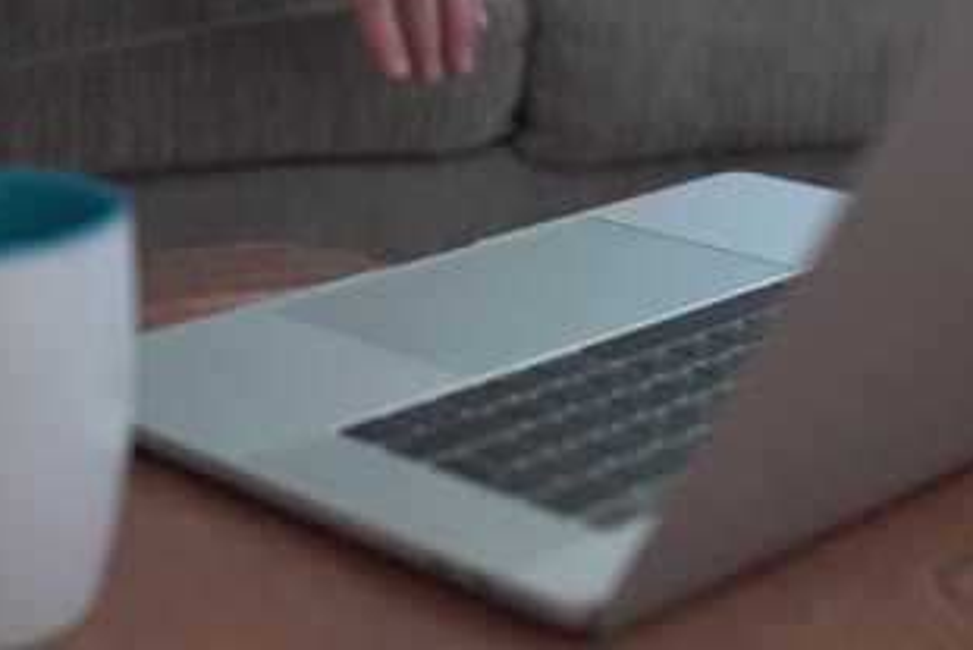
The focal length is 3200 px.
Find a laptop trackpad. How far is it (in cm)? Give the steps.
Position in the image: (532, 296)
Opposite edges: (287, 315), (789, 271)
Apparent span = √((789 - 287)² + (315 - 271)²) = 504 px
Physical span ≈ 15.2 cm
Distance from the camera = focal length × physical span / apparent span = 3200 × 15.2 / 504 = 96.5 cm
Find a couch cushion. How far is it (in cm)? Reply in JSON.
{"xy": [736, 7], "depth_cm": 166.8}
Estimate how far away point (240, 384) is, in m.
0.89
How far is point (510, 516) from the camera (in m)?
0.80
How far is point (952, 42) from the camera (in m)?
0.70
